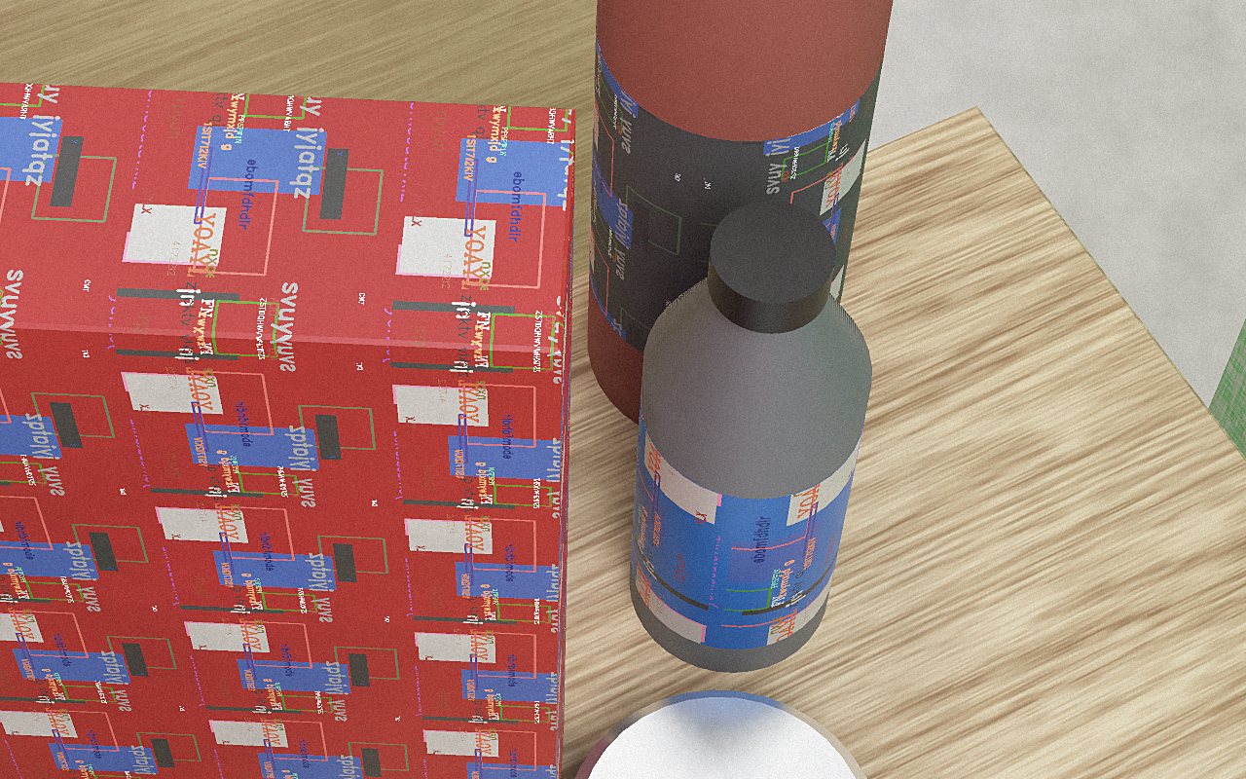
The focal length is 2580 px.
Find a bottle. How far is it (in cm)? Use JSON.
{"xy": [747, 446], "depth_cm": 64.1}
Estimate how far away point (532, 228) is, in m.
0.48
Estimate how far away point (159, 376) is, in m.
0.48
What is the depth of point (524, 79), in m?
1.17
